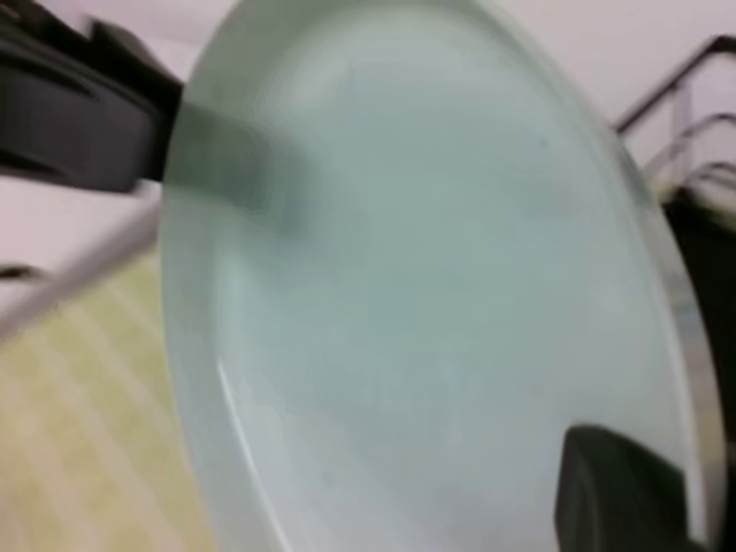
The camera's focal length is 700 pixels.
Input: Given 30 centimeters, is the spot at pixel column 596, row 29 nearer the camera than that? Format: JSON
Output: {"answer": false}
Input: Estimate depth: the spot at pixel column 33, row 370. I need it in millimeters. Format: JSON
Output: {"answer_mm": 623}
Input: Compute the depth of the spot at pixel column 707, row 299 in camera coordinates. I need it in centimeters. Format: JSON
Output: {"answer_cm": 47.7}
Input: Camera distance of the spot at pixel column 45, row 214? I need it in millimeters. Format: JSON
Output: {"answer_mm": 771}
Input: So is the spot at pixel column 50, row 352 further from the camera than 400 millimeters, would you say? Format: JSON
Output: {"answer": true}
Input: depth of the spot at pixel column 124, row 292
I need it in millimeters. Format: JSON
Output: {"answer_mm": 657}
